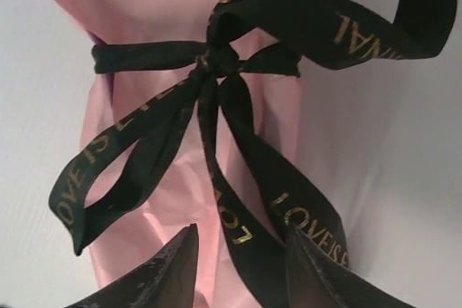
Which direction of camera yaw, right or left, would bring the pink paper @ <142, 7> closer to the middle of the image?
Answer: Left
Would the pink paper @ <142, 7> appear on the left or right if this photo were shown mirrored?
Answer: Right
